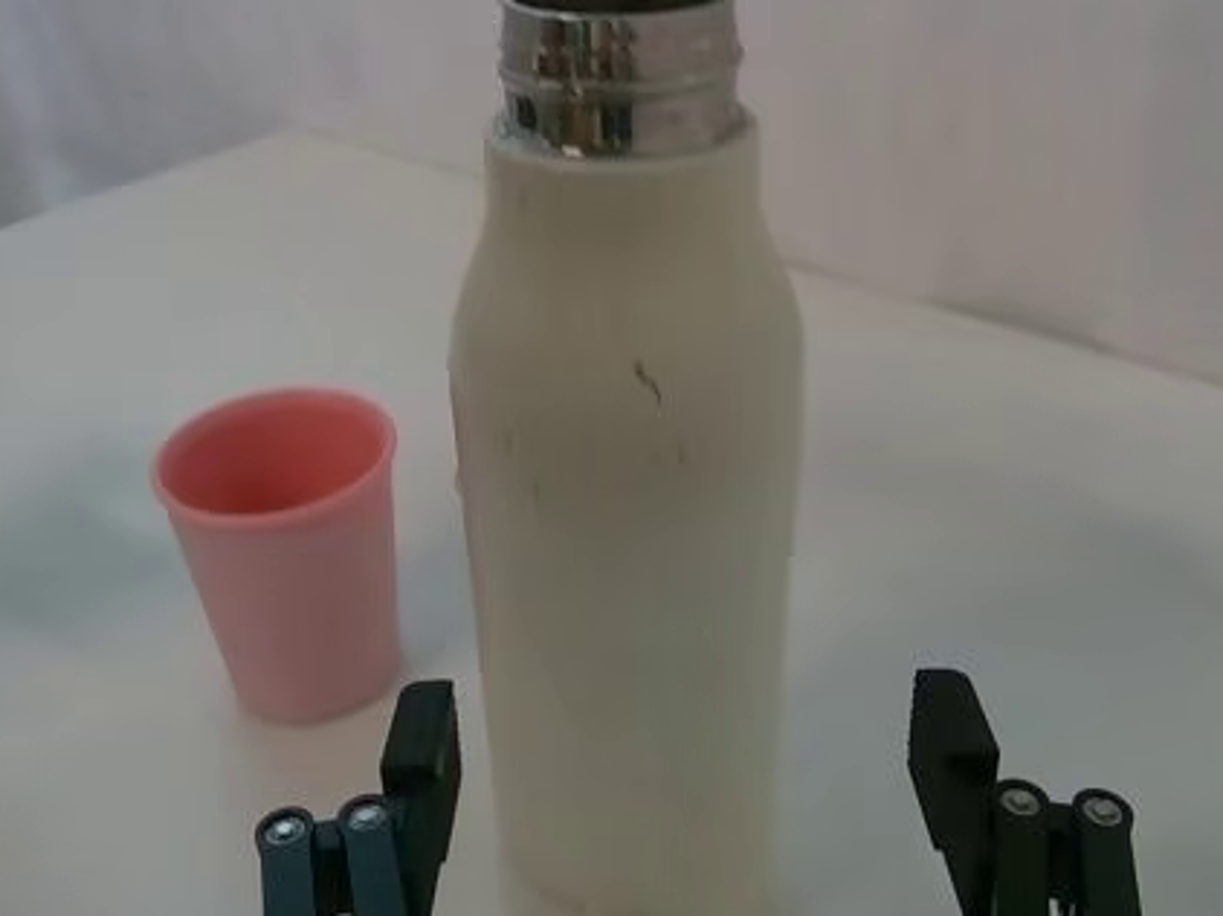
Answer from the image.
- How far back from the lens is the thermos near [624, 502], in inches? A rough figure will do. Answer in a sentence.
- The camera sees the thermos near [624, 502] at a depth of 8 in.
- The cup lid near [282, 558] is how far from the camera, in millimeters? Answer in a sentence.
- The depth of the cup lid near [282, 558] is 302 mm.
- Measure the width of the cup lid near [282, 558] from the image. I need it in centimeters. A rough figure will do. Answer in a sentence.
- The span of the cup lid near [282, 558] from edge to edge is 6 cm.
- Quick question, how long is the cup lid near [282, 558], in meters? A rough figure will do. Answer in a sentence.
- The length of the cup lid near [282, 558] is about 0.10 m.
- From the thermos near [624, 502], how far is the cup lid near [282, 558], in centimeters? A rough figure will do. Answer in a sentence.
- The vector from the thermos near [624, 502] to the cup lid near [282, 558] has a length of 14 cm.
